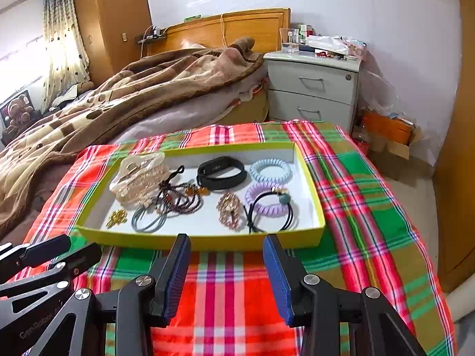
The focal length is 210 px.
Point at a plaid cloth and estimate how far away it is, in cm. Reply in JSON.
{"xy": [227, 347], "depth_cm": 13.6}
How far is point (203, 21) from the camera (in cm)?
120.4
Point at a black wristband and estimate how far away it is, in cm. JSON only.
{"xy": [222, 163], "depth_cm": 29.8}
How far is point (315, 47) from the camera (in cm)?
75.9
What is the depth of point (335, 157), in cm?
29.5
